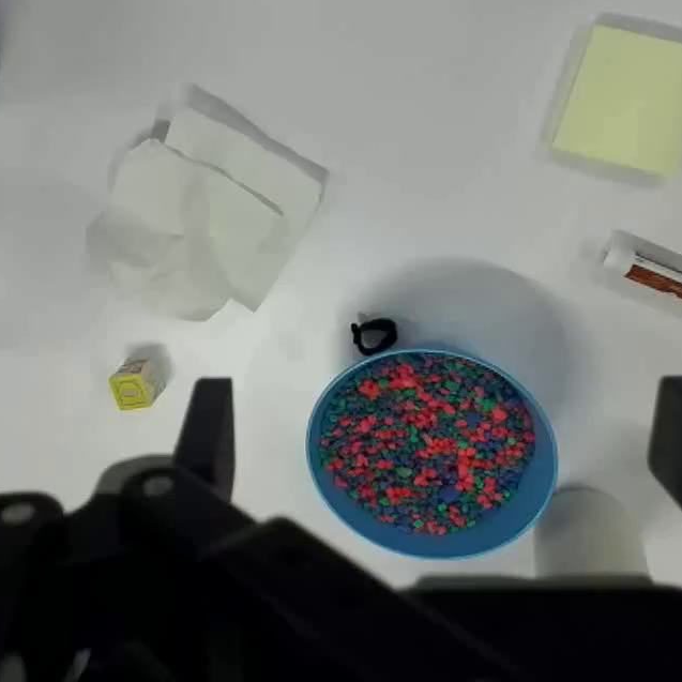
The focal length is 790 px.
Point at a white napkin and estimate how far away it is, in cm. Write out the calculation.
Position in the image: (206, 214)
Edges: (115, 160), (285, 267)
Size in the image = √((285 − 115)² + (267 − 160)²) = 201 px
Actual size ≈ 15.1 cm
Depth = focal length × actual size ÷ size in the image = 790 × 15.1 ÷ 201 = 59.3 cm
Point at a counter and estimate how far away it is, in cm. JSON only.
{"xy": [402, 39], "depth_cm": 51.2}
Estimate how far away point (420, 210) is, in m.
0.557
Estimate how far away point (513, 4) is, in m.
0.488
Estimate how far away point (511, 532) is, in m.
0.581
